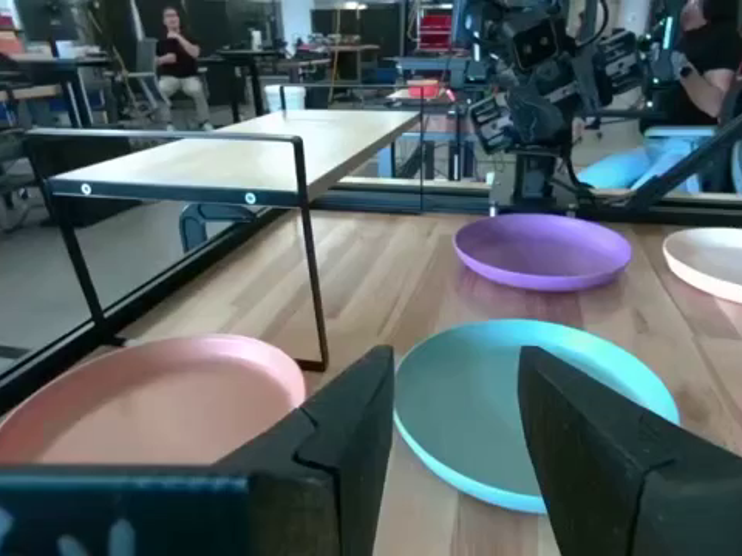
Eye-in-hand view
Q: tool tip to the pale pink plate near (172, 400), distance please
Report lengths in centimetres.
A: 32.2
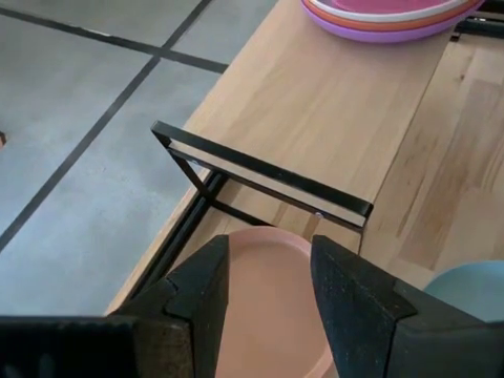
Q: tool tip to the plate near (275, 341), distance please
Report lengths in centimetres.
A: 29.5
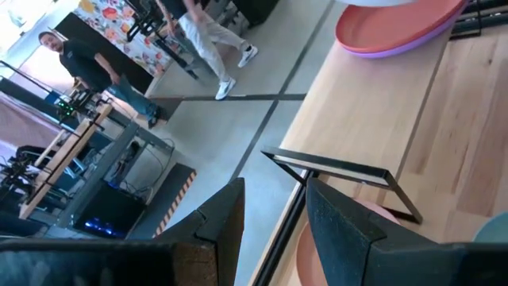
Q: tool tip to the purple plate near (417, 43), distance please
Report lengths in centimetres.
A: 37.7
